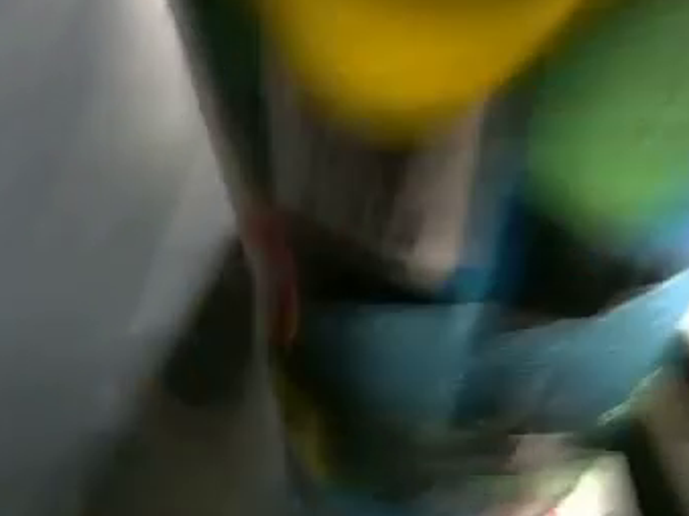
Q: How far does the spot at pixel <70, 173> lie from the point of view of this shot, in centimeters? No need to be exact. Reply in plain English.
A: The estimated depth of the spot at pixel <70, 173> from the camera is 33 centimeters.
Q: In terms of depth, which comes first from the camera: the spot at pixel <5, 445> or the spot at pixel <90, 55>? Reply in plain English.
A: Looking at the spot at pixel <5, 445> and the spot at pixel <90, 55>, the camera sits closer to the spot at pixel <5, 445>.
Q: In the actual world, the spot at pixel <5, 445> is how far from the spot at pixel <110, 198>, in centimeters? No need to be exact. Reply in plain English.
A: In the real scene, the spot at pixel <5, 445> and the spot at pixel <110, 198> are separated by 13 centimeters, point to point.
Q: More than 40 centimeters between the camera and the spot at pixel <13, 248>? True or false?
A: False.
Q: Estimate the distance between the camera and the spot at pixel <175, 212>. Measure in centimeters. No need to be exact. Reply in plain English.
A: Along the camera's viewing axis, the spot at pixel <175, 212> is 31 centimeters out.
Q: Can you estimate how far the spot at pixel <96, 232> is from the spot at pixel <13, 248>, in centimeters? No need to be exact. Reply in plain English.
A: The actual distance between the spot at pixel <13, 248> and the spot at pixel <96, 232> is close to 4 centimeters.
